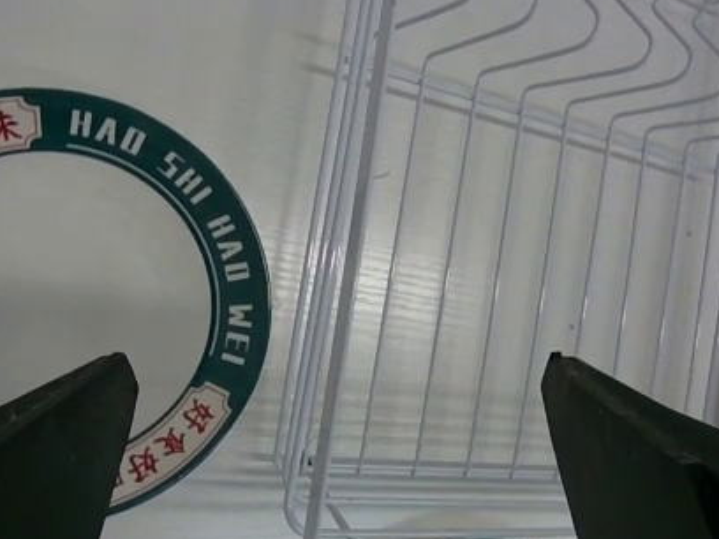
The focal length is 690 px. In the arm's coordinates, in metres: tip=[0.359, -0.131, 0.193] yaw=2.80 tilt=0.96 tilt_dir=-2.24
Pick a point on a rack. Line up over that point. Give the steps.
Rack: at (360, 212)
Going straight down, the gripper lands at: (181, 331)
Error right in the image ≈ 0.090 m
Error up in the image ≈ 0.058 m
Image right, in the arm's axes = (cos(yaw), sin(yaw)) = (cos(2.80), sin(2.80)) = (-0.942, 0.335)
Image up, in the arm's axes = (-sin(yaw), cos(yaw)) = (-0.335, -0.942)
Move = error right · image right + error up · image up = 0.090 · (-0.942, 0.335) + 0.058 · (-0.335, -0.942) = (-0.104, -0.024) m
New position = tip + move = (0.359, -0.131) + (-0.104, -0.024) = (0.255, -0.155) m
Length of the move = √((-0.104)² + (-0.024)²) = 0.107 m
Already lined up (within 0.02 m)? 0.107 ≥ 0.02, so no
